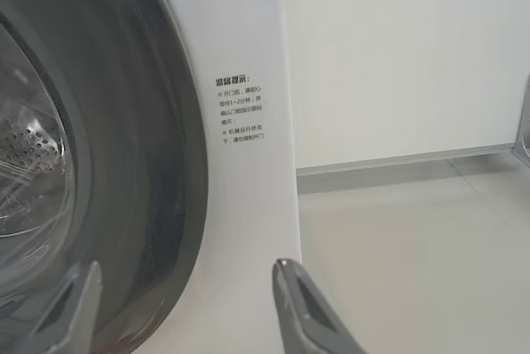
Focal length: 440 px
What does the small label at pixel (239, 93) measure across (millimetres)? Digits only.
28
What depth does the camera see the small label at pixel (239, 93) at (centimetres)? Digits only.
27.9
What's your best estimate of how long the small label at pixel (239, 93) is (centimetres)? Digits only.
4.3
